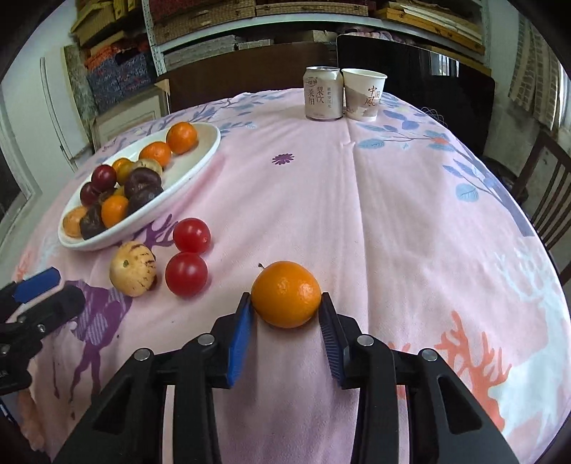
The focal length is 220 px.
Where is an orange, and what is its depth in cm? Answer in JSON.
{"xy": [286, 293], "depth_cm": 10.7}
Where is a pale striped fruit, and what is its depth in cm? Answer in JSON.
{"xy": [132, 268], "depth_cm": 12.7}
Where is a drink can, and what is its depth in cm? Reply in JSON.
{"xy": [322, 93], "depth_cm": 27.6}
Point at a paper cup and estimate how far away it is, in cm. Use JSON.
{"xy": [363, 93], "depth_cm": 26.1}
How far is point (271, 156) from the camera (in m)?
0.247
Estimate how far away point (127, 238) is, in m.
0.180
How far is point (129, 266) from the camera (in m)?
0.127
